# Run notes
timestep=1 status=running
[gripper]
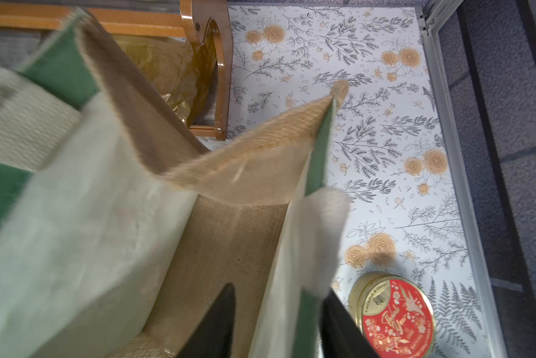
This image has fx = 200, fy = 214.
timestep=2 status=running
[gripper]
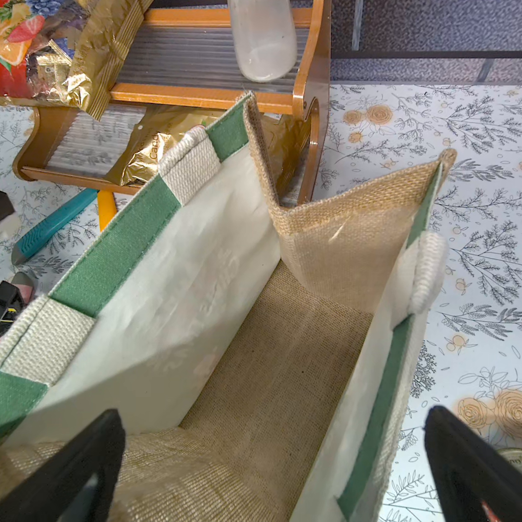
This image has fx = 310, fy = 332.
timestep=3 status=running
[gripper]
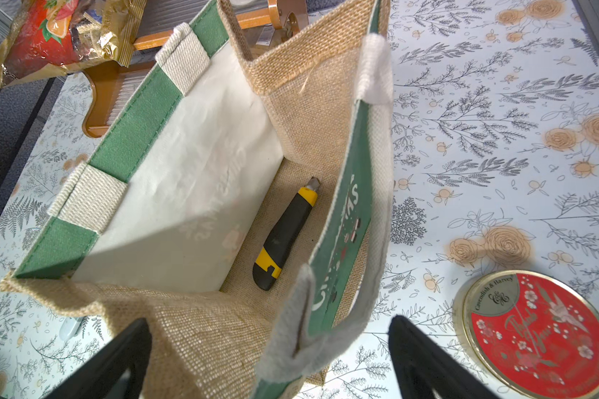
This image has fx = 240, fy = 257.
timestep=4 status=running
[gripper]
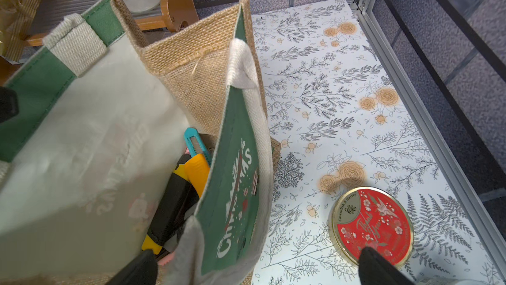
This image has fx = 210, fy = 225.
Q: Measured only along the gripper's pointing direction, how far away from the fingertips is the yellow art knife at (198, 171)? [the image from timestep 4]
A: 19.8 cm.
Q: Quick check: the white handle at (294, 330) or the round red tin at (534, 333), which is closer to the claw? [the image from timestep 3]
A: The white handle.
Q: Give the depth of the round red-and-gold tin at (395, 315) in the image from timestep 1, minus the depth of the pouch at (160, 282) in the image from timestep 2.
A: 3.5 cm.
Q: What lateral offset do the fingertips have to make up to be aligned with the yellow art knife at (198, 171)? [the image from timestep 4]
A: Left 8.9 cm.
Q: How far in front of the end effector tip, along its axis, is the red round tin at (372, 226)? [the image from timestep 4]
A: 13.6 cm.
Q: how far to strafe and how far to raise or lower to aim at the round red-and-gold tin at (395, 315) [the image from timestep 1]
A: Right 15.6 cm, down 17.6 cm.
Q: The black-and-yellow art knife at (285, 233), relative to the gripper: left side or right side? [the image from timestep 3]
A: Right.
